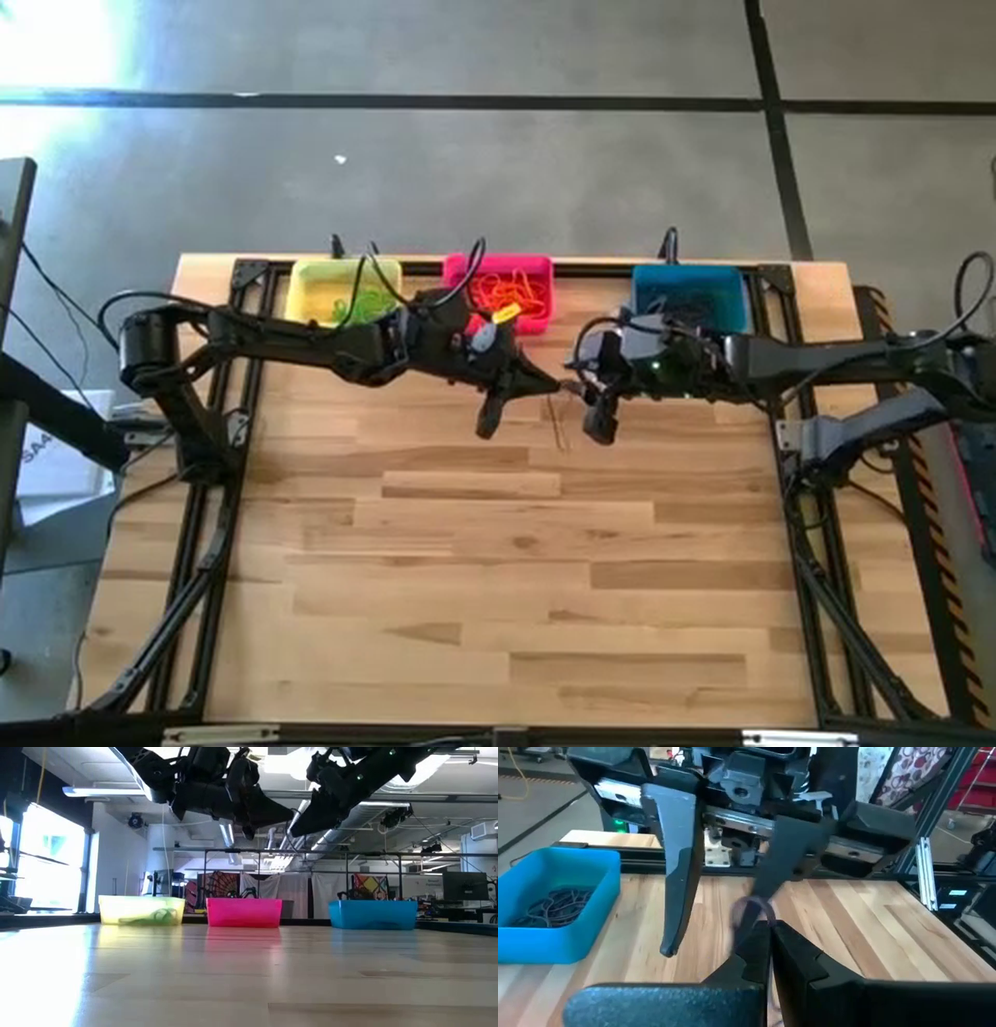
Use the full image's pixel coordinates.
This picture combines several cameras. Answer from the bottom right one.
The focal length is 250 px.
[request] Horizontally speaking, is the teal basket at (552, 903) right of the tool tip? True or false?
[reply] False
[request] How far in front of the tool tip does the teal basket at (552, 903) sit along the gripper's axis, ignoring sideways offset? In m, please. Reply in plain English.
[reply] Measured along the approach axis, the fingertips are short of the teal basket at (552, 903) by 0.242 meters.
